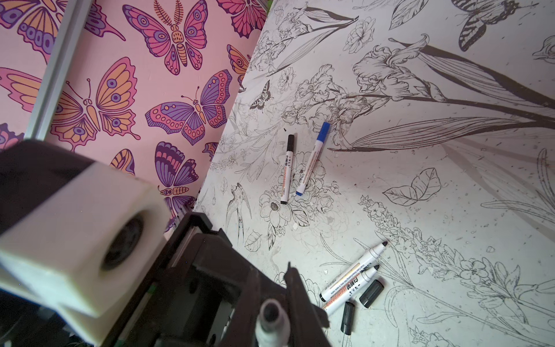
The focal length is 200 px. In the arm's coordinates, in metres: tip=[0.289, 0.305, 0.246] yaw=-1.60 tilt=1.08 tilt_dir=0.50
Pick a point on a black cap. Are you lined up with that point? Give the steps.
Black cap: at (374, 288)
Where the gripper would land, going straight down: (392, 264)
Error right in the picture ≈ -0.024 m
Error up in the picture ≈ -0.026 m
Picture right, in the arm's axes = (cos(yaw), sin(yaw)) = (cos(-1.60), sin(-1.60)) = (-0.029, -1.000)
Picture up, in the arm's axes = (-sin(yaw), cos(yaw)) = (1.000, -0.029)
Move = error right × picture right + error up × picture up = -0.024 × (-0.029, -1.000) + (-0.026) × (1.000, -0.029) = (-0.025, 0.025) m
New position = tip + move = (0.289, 0.305) + (-0.025, 0.025) = (0.264, 0.330) m
Distance to move = √((-0.025)² + 0.025²) = 0.035 m
Lined up (within 0.02 m)? 0.035 ≥ 0.02, so no
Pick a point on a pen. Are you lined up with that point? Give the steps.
Pen: at (318, 145)
Where the gripper would land, going straight down: (392, 264)
Error right in the picture ≈ -0.076 m
Error up in the picture ≈ 0.187 m
Picture right, in the arm's axes = (cos(yaw), sin(yaw)) = (cos(-1.60), sin(-1.60)) = (-0.029, -1.000)
Picture up, in the arm's axes = (-sin(yaw), cos(yaw)) = (1.000, -0.029)
Move = error right × picture right + error up × picture up = -0.076 × (-0.029, -1.000) + 0.187 × (1.000, -0.029) = (0.189, 0.071) m
New position = tip + move = (0.289, 0.305) + (0.189, 0.071) = (0.478, 0.376) m
Distance to move = √(0.189² + 0.071²) = 0.202 m
Lined up (within 0.02 m)? 0.202 ≥ 0.02, so no
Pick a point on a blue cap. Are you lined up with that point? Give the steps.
Blue cap: at (324, 129)
Where the gripper would land, going straight down: (392, 264)
Error right in the picture ≈ -0.062 m
Error up in the picture ≈ 0.212 m
Picture right, in the arm's axes = (cos(yaw), sin(yaw)) = (cos(-1.60), sin(-1.60)) = (-0.029, -1.000)
Picture up, in the arm's axes = (-sin(yaw), cos(yaw)) = (1.000, -0.029)
Move = error right × picture right + error up × picture up = -0.062 × (-0.029, -1.000) + 0.212 × (1.000, -0.029) = (0.214, 0.056) m
New position = tip + move = (0.289, 0.305) + (0.214, 0.056) = (0.503, 0.361) m
Distance to move = √(0.214² + 0.056²) = 0.221 m
Lined up (within 0.02 m)? 0.221 ≥ 0.02, so no
